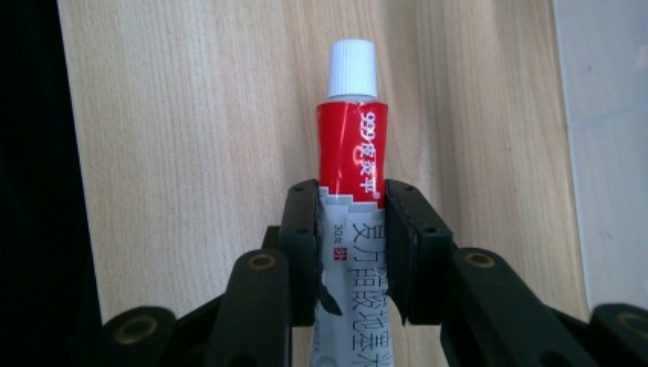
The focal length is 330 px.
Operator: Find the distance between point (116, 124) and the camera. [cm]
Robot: Approx. 12 centimetres
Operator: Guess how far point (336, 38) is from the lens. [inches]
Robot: Approx. 5 inches
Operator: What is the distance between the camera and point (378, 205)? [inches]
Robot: Approx. 3 inches
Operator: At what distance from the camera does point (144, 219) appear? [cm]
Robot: Approx. 12 centimetres
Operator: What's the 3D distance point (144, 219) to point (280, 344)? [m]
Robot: Approx. 0.09 metres
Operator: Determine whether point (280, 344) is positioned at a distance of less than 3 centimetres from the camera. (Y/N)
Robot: N
